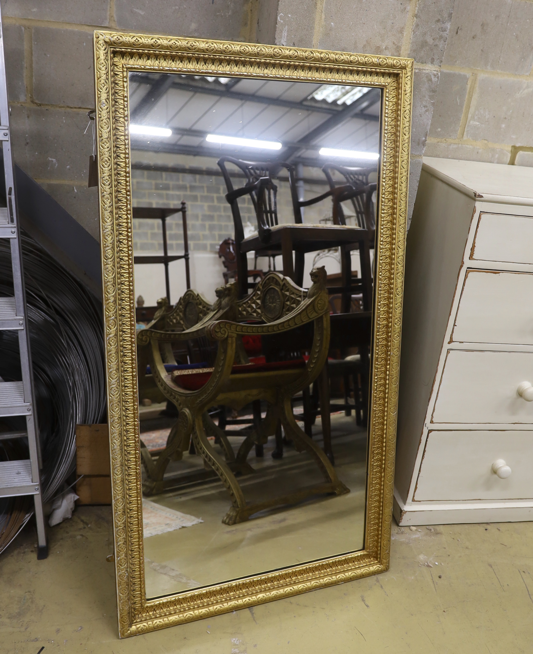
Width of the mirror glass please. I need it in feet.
1.9
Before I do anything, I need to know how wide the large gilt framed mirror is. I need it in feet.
2.4
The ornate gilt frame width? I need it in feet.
2.3
